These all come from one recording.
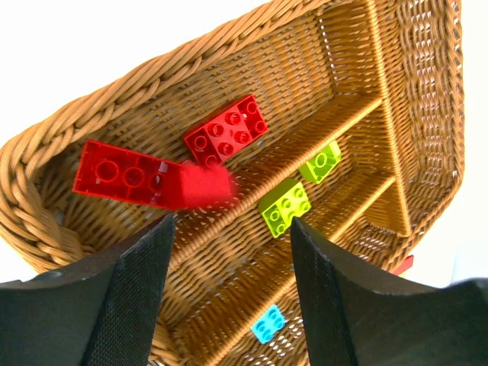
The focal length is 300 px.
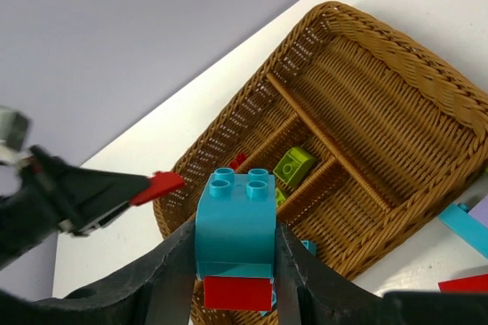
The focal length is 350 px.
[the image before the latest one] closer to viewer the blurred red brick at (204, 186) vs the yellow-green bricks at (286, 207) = blurred red brick
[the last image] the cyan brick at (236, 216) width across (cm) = 3.2
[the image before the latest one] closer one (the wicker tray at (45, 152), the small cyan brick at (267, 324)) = wicker tray
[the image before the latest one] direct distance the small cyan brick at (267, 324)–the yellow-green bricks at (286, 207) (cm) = 11.6
